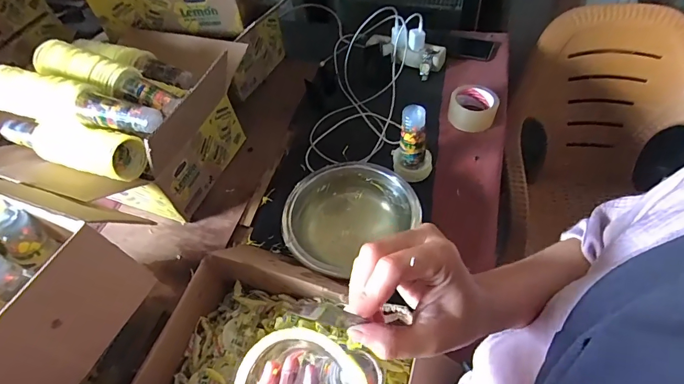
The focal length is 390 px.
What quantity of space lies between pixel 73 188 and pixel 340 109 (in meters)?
0.544

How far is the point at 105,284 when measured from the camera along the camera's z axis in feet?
1.522

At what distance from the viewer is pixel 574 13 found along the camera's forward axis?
42.53 inches

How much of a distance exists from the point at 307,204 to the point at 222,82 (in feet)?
0.910

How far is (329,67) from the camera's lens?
1026 mm

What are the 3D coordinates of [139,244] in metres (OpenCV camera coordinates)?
(-0.387, 0.099, 0.750)

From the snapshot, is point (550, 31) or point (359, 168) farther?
point (550, 31)

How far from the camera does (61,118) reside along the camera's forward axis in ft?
2.110

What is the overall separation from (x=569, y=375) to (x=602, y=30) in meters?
1.187

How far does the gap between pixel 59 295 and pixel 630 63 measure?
1410 millimetres

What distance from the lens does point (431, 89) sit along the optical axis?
0.935m

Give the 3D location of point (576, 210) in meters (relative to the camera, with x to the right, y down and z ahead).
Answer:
(0.769, 0.061, 1.291)

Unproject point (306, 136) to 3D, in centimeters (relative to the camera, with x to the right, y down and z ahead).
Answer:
(-7.9, -12.5, 88.1)

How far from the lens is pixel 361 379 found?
0.666 ft

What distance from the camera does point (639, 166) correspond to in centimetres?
122.0

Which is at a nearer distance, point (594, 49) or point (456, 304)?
point (456, 304)

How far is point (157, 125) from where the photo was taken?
0.627 m

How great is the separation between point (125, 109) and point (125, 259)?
0.259 m

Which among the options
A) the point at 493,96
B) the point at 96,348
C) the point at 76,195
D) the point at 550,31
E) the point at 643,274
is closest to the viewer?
the point at 643,274

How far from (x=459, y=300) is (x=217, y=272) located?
427 mm

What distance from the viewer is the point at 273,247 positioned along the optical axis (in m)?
0.704

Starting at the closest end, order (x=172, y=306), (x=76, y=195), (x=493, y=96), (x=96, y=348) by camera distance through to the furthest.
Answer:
(x=96, y=348), (x=76, y=195), (x=172, y=306), (x=493, y=96)

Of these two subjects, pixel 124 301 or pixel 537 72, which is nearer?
pixel 124 301
